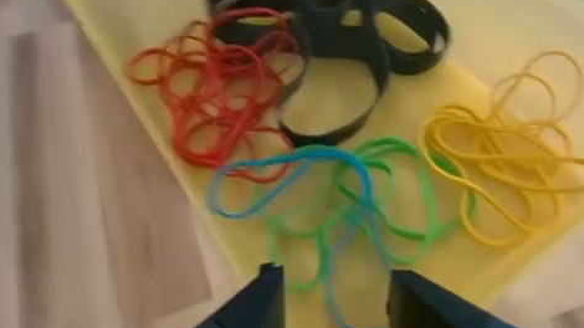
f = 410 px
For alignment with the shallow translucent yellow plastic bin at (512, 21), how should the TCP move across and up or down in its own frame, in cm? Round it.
12 cm to the right and 8 cm up.

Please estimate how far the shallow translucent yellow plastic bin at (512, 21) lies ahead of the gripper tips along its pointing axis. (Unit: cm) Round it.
Around 18 cm.

